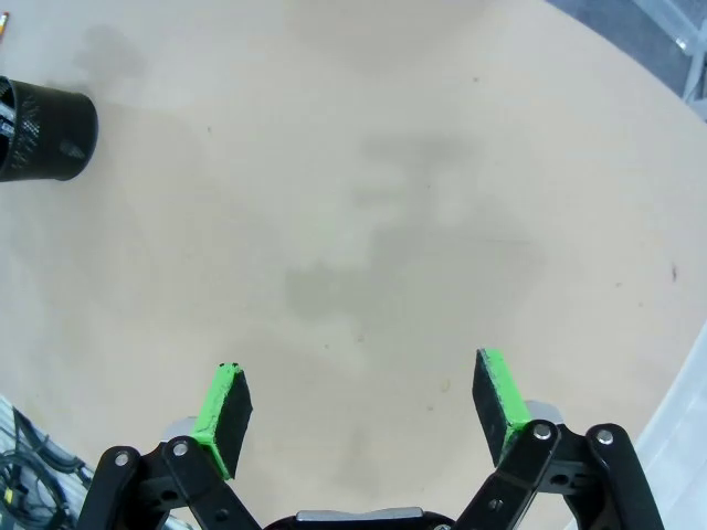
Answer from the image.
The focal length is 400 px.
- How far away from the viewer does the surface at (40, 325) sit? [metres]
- 0.316 metres
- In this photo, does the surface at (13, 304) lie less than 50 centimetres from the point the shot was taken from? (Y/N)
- Y
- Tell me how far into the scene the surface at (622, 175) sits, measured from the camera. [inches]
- 10.2 inches
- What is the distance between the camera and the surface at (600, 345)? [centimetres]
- 28.6 centimetres
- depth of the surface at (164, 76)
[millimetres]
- 265 millimetres
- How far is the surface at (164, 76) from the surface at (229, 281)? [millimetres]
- 173 millimetres
